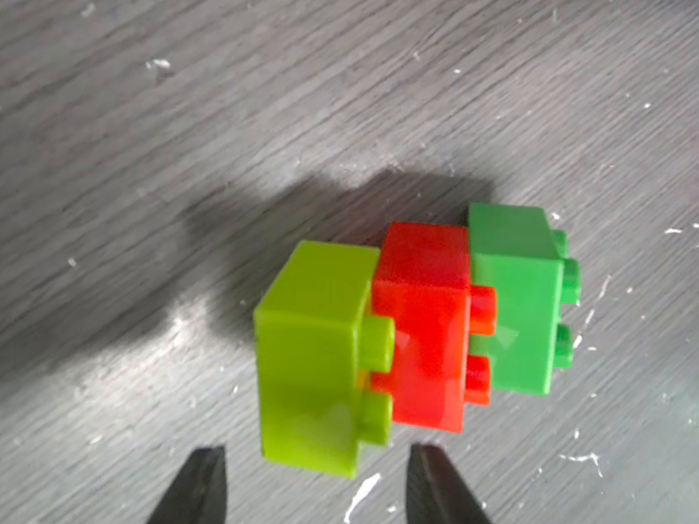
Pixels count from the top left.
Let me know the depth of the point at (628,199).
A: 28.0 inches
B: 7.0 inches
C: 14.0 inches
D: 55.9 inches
B

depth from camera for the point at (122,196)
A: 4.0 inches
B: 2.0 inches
A

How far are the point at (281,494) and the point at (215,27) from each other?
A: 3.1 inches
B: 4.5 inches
B

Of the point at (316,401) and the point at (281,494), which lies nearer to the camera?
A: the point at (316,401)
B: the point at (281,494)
A

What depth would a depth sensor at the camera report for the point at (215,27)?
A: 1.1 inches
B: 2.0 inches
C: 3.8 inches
C

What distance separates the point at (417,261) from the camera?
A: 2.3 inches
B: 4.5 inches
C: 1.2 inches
B

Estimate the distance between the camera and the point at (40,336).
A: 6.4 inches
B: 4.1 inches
B

